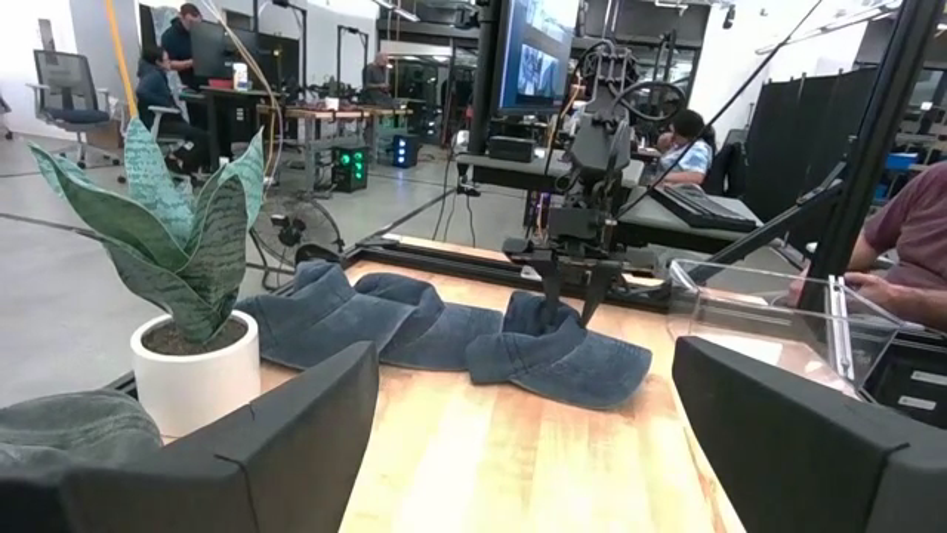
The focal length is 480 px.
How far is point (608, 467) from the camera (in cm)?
41.4
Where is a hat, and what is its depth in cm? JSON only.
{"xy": [317, 320], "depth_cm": 50.7}
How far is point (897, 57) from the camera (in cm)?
59.5
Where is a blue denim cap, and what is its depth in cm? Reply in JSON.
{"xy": [573, 364], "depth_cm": 51.2}
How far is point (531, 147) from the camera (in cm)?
123.2
